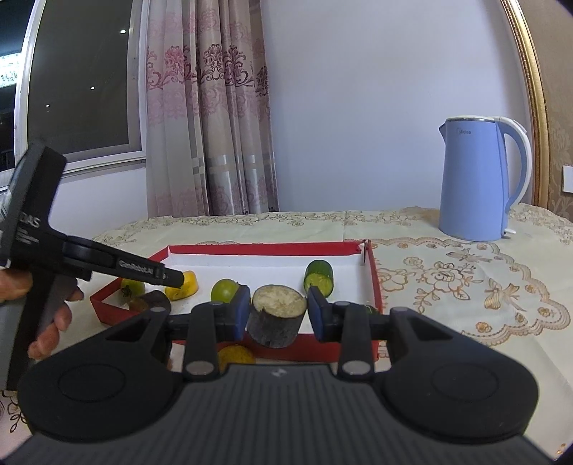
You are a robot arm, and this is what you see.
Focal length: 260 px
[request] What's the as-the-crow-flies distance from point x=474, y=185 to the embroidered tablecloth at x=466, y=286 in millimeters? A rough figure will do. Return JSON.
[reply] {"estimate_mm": 231}
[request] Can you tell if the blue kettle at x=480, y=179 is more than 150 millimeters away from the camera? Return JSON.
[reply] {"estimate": true}
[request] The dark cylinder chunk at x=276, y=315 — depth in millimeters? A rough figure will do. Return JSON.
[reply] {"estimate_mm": 119}
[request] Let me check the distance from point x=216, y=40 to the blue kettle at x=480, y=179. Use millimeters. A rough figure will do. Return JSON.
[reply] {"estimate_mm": 1092}
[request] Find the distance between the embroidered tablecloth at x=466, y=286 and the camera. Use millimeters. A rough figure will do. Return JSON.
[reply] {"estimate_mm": 262}
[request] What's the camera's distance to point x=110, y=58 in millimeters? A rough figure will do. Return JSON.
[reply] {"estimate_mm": 843}
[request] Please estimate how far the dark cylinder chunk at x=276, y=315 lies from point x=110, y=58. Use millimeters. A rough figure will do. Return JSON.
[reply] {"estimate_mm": 1314}
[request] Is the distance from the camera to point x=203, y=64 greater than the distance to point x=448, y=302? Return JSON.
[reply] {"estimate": true}
